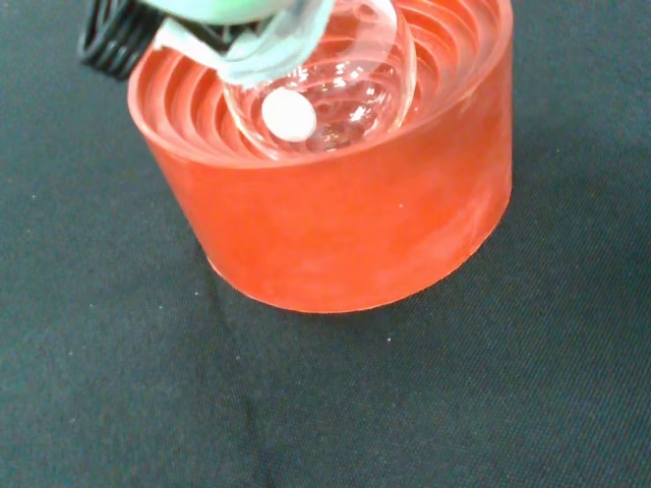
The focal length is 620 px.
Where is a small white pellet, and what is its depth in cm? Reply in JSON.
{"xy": [288, 113], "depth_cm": 14.3}
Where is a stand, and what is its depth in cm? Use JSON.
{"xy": [337, 224], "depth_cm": 13.6}
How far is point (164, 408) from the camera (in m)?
0.152
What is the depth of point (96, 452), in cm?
14.7
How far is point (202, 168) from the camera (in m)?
0.132
